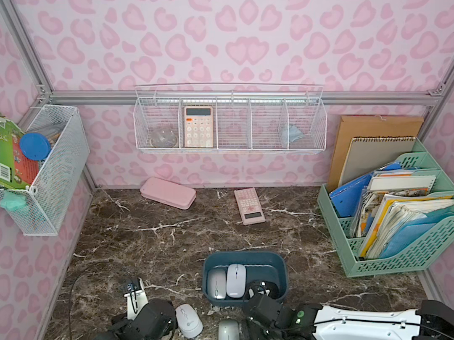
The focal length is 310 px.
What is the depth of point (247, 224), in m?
1.110
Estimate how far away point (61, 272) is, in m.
1.052
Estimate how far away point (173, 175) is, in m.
1.235
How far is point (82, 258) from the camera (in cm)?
103.4
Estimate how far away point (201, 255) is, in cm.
103.6
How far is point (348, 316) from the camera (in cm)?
55.1
